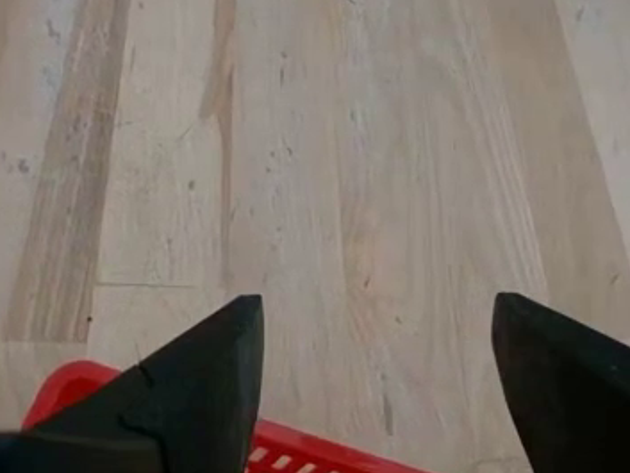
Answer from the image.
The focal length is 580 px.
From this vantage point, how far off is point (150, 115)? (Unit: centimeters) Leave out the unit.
23.8
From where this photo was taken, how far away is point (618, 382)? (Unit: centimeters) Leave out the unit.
6.9
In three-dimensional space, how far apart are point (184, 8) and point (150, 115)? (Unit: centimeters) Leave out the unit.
6.2
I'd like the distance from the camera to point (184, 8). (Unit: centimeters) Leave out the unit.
26.4
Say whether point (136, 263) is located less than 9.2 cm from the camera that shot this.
no
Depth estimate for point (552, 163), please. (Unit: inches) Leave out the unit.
11.0
